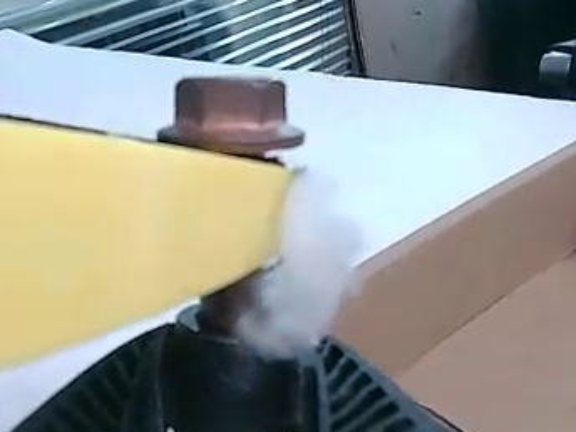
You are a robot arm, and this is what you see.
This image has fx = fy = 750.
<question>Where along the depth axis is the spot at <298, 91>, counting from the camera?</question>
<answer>19.3 inches.</answer>
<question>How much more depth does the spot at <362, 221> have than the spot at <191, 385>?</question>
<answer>8.5 inches.</answer>
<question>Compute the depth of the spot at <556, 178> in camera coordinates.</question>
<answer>11.4 inches.</answer>
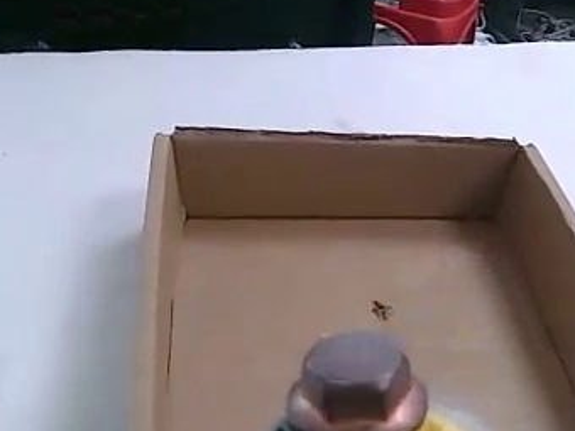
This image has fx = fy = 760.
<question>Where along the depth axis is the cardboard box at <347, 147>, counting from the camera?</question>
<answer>13.4 inches.</answer>
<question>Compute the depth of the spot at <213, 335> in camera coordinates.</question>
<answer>11.7 inches.</answer>
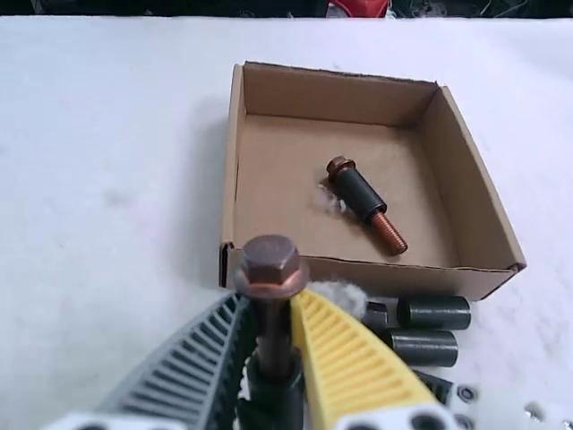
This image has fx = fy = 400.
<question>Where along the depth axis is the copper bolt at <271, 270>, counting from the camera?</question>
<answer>4.5 inches.</answer>
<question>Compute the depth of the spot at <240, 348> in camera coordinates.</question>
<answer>4.0 inches.</answer>
